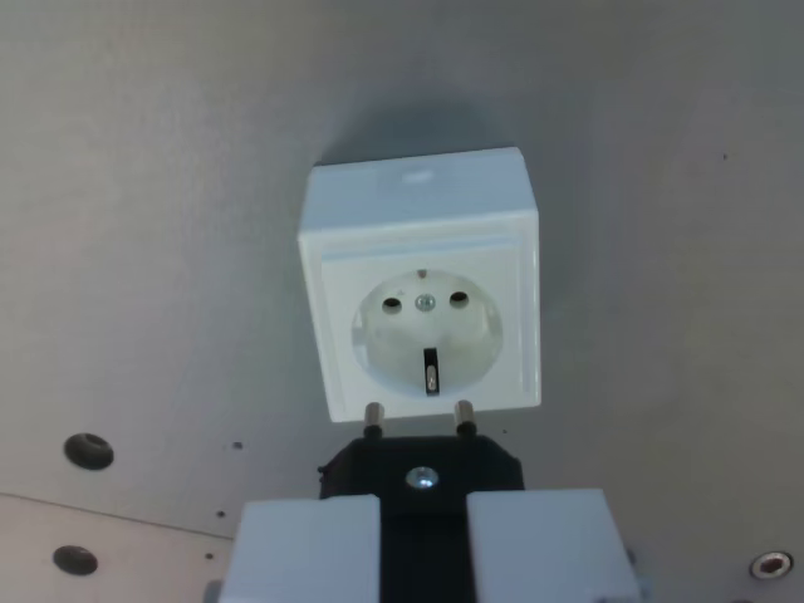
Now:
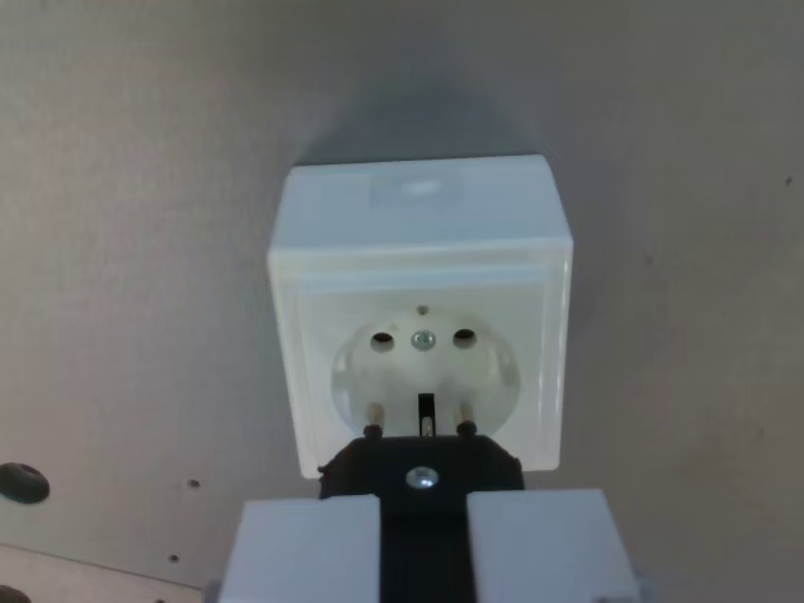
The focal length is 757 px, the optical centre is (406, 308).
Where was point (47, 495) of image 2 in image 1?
[111, 461]
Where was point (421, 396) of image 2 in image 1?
[426, 350]
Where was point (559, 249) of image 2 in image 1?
[527, 220]
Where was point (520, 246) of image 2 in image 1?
[497, 220]
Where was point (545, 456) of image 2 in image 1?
[528, 395]
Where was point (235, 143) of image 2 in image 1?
[265, 150]
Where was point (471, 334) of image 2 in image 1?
[464, 296]
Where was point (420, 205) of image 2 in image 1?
[417, 192]
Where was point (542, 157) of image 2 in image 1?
[516, 149]
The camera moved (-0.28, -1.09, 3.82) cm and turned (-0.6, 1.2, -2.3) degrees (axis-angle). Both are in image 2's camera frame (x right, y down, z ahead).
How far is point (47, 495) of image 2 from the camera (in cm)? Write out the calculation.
Match in image 1: (111, 461)
Lens distortion: small
Corrected for the turn = (111, 461) rotated by (0.6, -1.2, 2.3) degrees = (87, 442)
Shift in y = 442 - 495 = -53 px
Pixels from centre = 442 - 308 = 134 px
Depth = (focal length × move down - pixels from centre × move ahead) / shift = (757 × (-1.09) - 134 × 3.82) / (-53) = (-825.13 - 511.88) / (-53) = -1337.01 / (-53) = 25.2 cm
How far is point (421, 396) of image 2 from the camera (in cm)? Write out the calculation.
Match in image 1: (426, 350)
Lens distortion: small
Corrected for the turn = (426, 350) rotated by (0.6, -1.2, 2.3) degrees = (409, 342)
Shift in y = 342 - 396 = -54 px
Pixels from centre = 342 - 308 = 34 px
Depth = (focal length × move down - pixels from centre × move ahead) / shift = (757 × (-1.09) - 34 × 3.82) / (-54) = (-825.13 - 129.88) / (-54) = -955.01 / (-54) = 17.7 cm
